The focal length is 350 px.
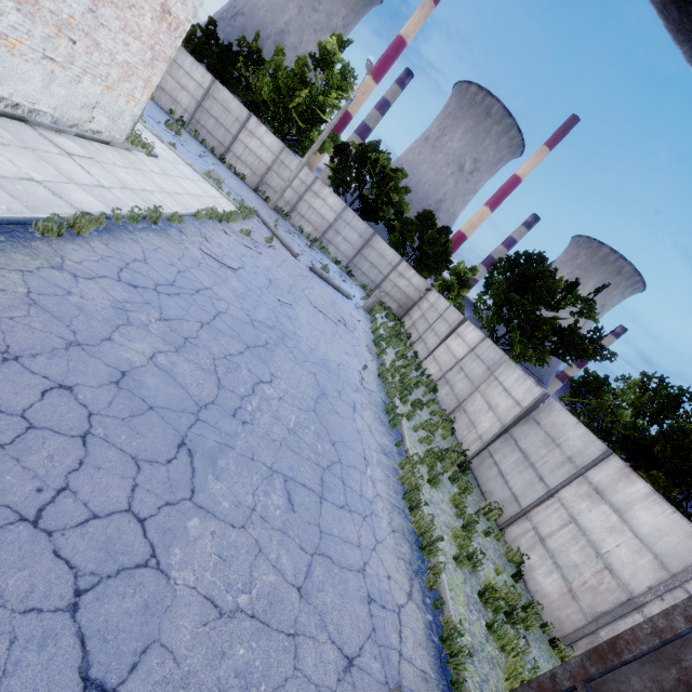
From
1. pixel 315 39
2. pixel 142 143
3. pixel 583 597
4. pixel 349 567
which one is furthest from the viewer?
pixel 315 39

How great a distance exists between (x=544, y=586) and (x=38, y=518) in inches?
393

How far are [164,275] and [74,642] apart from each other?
6.31 metres

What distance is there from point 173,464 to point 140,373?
1482 millimetres

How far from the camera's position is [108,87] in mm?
9445

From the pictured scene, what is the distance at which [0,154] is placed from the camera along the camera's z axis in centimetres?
636

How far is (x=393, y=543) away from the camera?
19.9ft

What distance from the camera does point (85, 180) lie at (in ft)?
26.2

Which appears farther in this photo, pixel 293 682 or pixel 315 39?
pixel 315 39

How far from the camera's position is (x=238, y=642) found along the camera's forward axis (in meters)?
3.28

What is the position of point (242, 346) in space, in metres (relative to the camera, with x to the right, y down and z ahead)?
(-2.21, 0.01, 7.42)

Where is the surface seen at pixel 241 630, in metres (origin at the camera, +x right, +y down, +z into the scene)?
(-1.02, 2.77, 3.37)

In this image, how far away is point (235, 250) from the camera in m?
11.9

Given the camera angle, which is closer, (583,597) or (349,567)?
(349,567)

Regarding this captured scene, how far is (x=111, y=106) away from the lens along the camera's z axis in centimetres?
1002

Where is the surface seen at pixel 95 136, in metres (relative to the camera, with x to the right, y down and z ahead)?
(-7.26, -6.07, 10.04)

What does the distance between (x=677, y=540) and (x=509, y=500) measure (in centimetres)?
392

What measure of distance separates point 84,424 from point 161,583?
185 cm

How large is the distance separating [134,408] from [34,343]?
1320 millimetres

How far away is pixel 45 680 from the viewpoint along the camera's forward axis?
2.32m

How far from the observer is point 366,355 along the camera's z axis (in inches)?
543

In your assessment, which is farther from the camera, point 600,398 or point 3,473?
point 600,398

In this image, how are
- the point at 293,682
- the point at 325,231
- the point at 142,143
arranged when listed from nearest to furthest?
the point at 293,682 < the point at 142,143 < the point at 325,231
